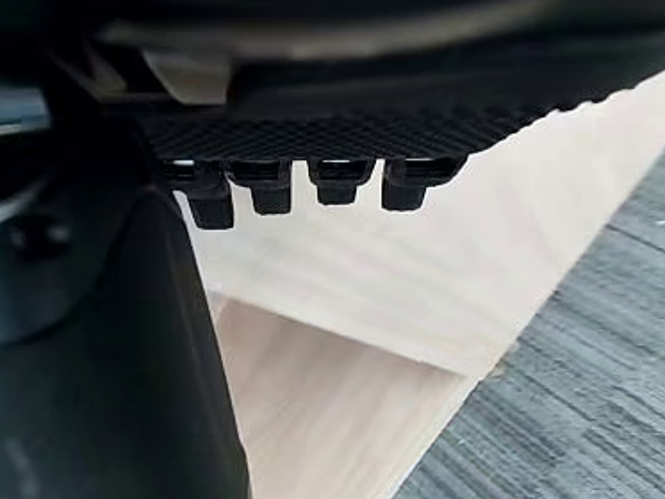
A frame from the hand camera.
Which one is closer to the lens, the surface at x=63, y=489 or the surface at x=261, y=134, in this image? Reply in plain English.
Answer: The surface at x=63, y=489 sits closer.
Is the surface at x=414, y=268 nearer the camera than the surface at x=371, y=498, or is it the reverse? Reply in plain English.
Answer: The surface at x=414, y=268 is the nearer one.
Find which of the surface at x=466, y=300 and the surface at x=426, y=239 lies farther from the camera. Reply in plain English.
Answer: That would be the surface at x=466, y=300.
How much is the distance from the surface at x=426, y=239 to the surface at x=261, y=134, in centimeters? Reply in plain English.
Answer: I get 31.3 cm.
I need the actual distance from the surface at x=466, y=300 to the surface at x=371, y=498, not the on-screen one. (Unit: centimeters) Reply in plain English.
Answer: Best guess: 30.2 cm.
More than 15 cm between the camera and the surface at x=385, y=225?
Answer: yes
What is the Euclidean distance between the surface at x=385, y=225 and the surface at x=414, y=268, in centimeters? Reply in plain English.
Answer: About 6.3 cm.
